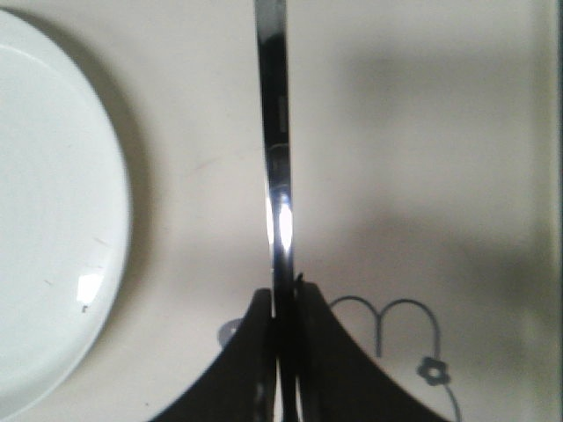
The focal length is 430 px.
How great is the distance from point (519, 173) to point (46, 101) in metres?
0.201

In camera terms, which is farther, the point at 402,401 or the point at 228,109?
the point at 228,109

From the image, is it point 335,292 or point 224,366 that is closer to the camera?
point 224,366

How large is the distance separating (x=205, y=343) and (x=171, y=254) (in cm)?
4.0

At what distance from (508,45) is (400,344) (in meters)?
0.126

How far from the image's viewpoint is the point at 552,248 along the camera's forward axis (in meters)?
0.168

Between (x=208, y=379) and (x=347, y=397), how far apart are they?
0.024m

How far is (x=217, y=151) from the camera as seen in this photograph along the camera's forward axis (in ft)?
0.613

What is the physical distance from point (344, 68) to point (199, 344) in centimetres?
13.1

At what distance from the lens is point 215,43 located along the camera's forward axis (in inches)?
7.42

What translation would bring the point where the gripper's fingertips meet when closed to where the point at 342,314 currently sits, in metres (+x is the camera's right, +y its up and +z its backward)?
(0.023, -0.014, -0.061)

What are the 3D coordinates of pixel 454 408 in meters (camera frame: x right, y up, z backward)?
(0.068, -0.080, -0.170)

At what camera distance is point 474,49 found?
17.5cm

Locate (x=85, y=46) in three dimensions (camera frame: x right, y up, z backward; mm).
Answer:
(-86, 69, -195)

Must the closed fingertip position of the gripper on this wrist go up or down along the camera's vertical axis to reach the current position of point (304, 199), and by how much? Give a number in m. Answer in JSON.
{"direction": "up", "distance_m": 0.033}

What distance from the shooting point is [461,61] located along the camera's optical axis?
0.576ft

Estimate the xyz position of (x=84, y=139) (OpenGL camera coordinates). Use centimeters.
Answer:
(-8.4, 2.7, -18.8)

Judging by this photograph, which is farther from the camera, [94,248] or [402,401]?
[94,248]

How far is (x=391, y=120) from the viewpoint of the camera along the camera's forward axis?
17.8cm

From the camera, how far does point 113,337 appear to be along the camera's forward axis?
18.9 cm

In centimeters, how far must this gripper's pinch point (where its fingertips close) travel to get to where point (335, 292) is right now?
6.5

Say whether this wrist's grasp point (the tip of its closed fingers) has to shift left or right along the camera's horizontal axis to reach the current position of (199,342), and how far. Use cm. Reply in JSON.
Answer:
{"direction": "left", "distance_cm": 3.7}

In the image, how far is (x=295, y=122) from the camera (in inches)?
7.21

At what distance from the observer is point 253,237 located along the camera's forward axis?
183 mm
